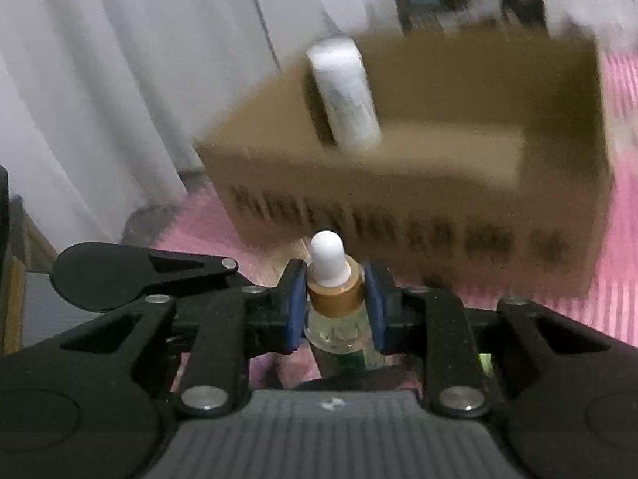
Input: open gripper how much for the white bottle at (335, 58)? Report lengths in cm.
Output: Around 4.9 cm across.
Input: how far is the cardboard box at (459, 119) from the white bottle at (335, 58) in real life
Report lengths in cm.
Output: Estimated: 14.9 cm.
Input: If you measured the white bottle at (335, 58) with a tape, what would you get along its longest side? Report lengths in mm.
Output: 123 mm or so.
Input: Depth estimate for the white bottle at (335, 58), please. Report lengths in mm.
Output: Roughly 427 mm from the viewpoint.
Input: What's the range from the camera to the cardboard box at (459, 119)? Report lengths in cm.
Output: 45.8 cm from the camera.
